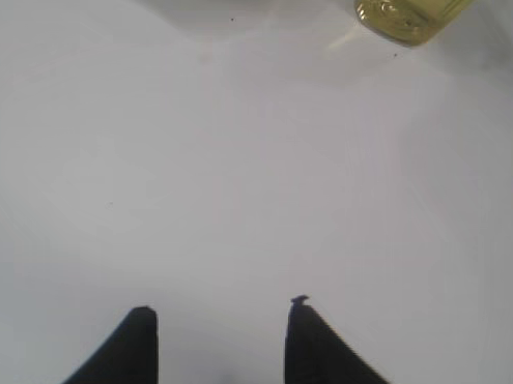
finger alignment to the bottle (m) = 0.122 right; 0.074 up
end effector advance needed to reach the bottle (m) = 0.258
